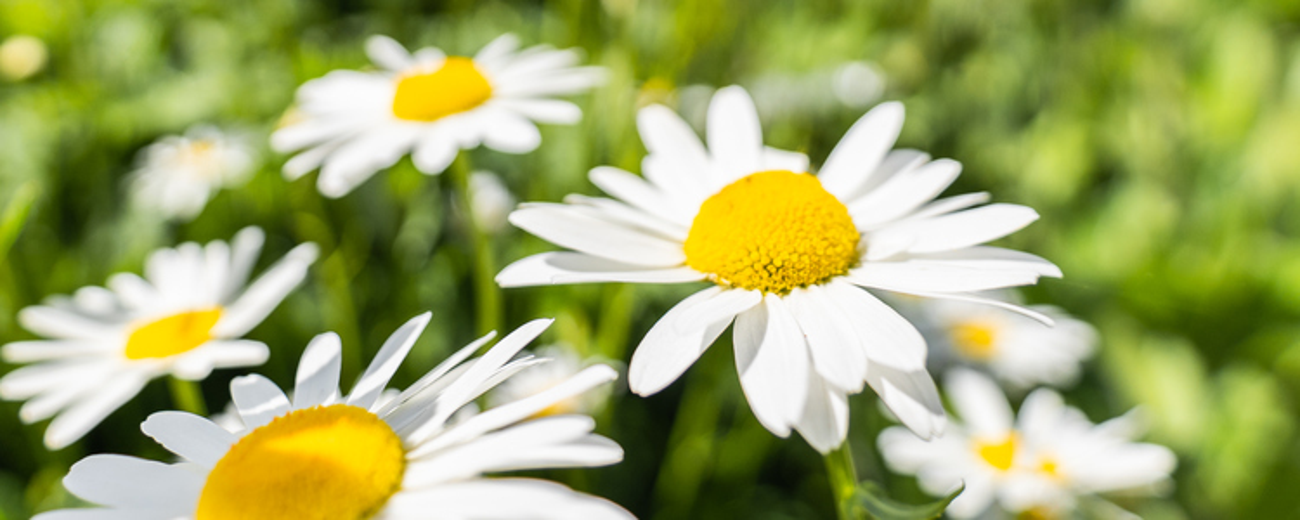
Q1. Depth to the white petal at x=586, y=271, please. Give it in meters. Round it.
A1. 0.09 m

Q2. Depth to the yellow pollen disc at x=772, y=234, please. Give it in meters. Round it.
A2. 0.09 m

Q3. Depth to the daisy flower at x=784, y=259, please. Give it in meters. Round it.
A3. 0.09 m

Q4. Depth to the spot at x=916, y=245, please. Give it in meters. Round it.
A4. 0.09 m

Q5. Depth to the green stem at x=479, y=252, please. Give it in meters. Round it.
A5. 0.14 m

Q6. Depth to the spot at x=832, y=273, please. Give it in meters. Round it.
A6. 0.09 m

